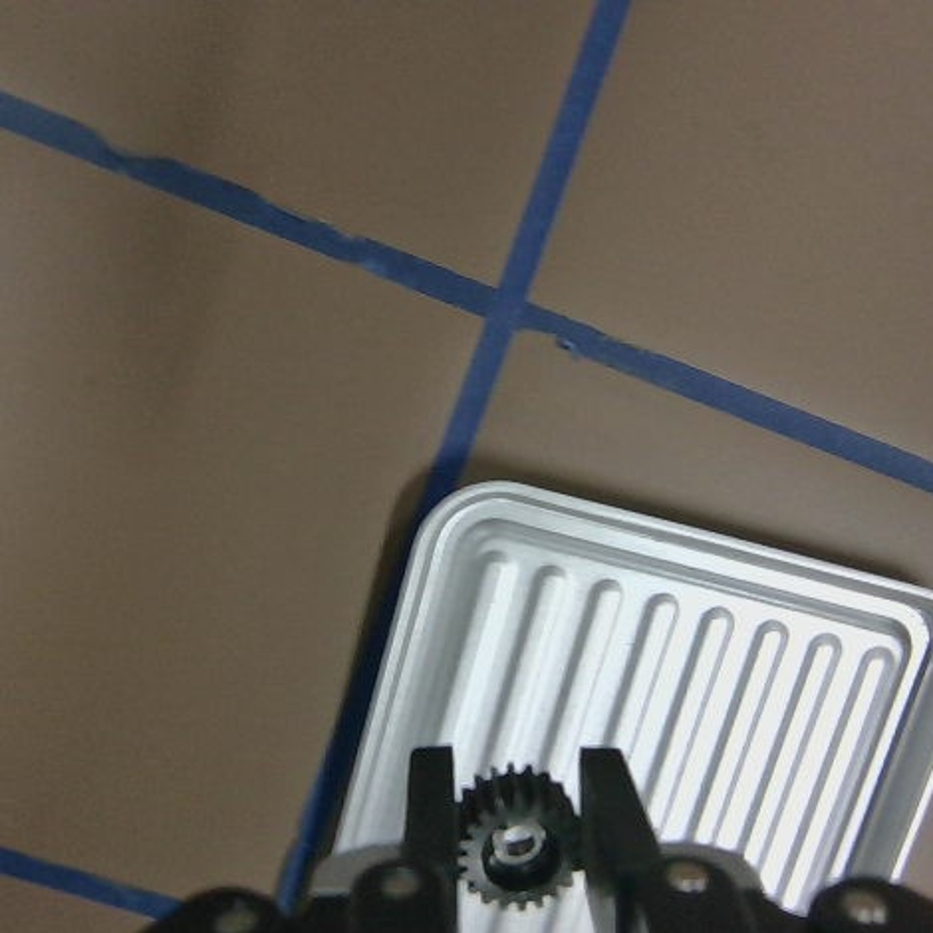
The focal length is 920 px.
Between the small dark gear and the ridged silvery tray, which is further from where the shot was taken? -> the ridged silvery tray
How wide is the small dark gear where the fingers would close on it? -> 0.018 m
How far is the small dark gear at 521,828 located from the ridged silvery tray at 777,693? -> 0.206 m
